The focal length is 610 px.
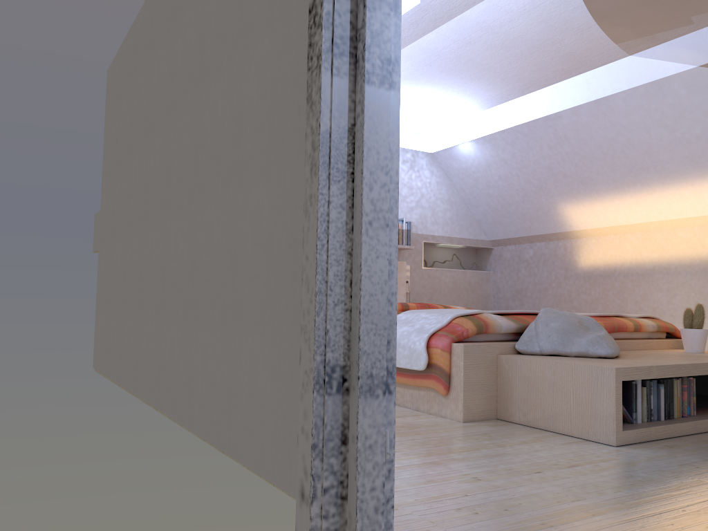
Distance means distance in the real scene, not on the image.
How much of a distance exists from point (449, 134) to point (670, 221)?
7.35 ft

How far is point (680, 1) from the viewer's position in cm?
367

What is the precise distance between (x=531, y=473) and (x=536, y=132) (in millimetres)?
4161

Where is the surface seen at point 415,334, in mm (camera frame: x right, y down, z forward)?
(310, 348, 3102)

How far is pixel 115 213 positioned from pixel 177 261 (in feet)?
5.61

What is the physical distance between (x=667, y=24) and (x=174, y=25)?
3.08 m

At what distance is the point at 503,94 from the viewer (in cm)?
531

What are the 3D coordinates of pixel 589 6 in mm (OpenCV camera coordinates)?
(1441, -1584, 3752)

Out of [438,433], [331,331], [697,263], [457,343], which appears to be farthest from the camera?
[697,263]

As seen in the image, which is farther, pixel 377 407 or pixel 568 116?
pixel 568 116

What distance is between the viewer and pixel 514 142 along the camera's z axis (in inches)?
227

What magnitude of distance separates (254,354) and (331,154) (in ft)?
2.99

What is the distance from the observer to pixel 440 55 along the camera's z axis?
14.8 feet

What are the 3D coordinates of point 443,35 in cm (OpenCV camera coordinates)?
(61, -157, 419)

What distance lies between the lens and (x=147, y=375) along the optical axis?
10.7ft

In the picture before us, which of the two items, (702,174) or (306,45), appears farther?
(702,174)

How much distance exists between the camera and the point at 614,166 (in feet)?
17.1

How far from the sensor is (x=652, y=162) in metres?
4.94

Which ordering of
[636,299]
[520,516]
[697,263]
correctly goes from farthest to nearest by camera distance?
[636,299] > [697,263] > [520,516]

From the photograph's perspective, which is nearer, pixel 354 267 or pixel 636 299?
pixel 354 267

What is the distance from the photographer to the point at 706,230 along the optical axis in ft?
16.4

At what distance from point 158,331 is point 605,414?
6.91 feet

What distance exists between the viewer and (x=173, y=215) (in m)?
2.96
